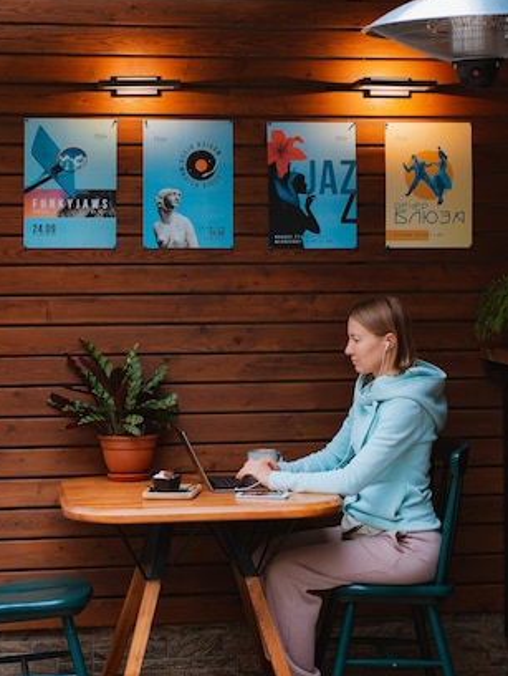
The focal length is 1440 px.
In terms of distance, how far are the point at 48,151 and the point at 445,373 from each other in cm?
180

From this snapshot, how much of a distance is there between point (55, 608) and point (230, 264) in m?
1.54

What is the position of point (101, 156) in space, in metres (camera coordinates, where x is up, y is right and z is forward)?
(0.71, -0.59, 5.61)

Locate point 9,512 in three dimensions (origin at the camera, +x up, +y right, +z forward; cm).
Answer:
(-67, -94, 561)

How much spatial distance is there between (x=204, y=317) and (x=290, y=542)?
37.4 inches

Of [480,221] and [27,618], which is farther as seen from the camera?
[480,221]

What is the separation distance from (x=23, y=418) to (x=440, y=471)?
1.67 metres

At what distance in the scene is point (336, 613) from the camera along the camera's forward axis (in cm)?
579

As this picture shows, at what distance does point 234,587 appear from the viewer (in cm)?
573

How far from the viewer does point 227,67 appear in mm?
5676

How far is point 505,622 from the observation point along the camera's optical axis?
5.89 metres

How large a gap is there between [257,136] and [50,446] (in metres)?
1.46

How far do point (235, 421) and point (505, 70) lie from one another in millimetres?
1798

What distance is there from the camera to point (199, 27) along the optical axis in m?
5.66

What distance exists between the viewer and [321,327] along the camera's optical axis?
5.75 metres

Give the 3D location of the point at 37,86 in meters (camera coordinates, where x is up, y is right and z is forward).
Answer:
(0.97, -0.84, 5.58)

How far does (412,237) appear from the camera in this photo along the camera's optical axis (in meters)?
5.78

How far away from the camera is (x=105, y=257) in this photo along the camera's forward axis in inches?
222

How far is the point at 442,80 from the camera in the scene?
581 centimetres
